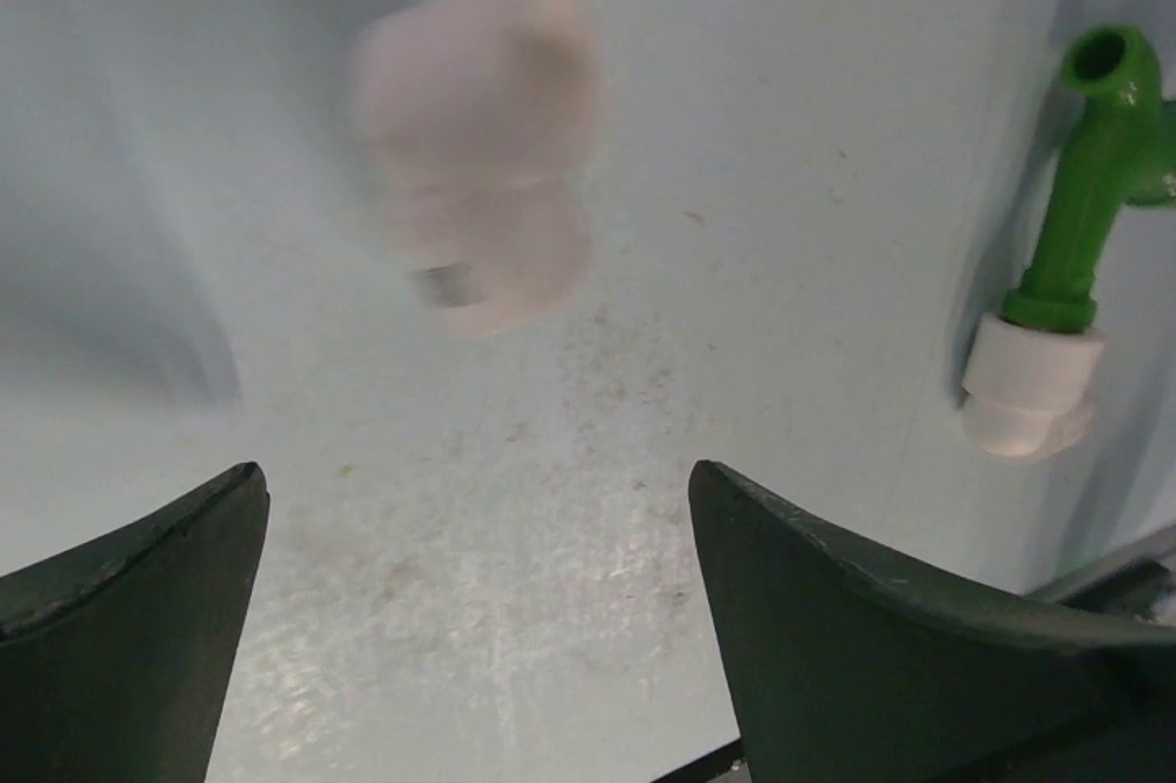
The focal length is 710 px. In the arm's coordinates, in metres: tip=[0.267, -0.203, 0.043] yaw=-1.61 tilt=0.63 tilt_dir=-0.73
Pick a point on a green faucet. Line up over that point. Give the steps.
Green faucet: pixel (1119, 161)
Where the gripper would land: (419, 410)
Gap right in the picture ≈ 0.235 m
Gap up in the picture ≈ 0.055 m
Picture right, in the arm's axes = (cos(yaw), sin(yaw)) = (cos(-1.61), sin(-1.61)) = (-0.039, -0.999)
Picture up, in the arm's axes = (-sin(yaw), cos(yaw)) = (0.999, -0.039)
Move = gap right × picture right + gap up × picture up = 0.235 × (-0.039, -0.999) + 0.055 × (0.999, -0.039) = (0.046, -0.237) m
Target = tip + move = (0.267, -0.203) + (0.046, -0.237) = (0.313, -0.440) m
Distance to move = √(0.046² + (-0.237)²) = 0.241 m
Already lined up (within 0.02 m)? 0.241 ≥ 0.02, so no
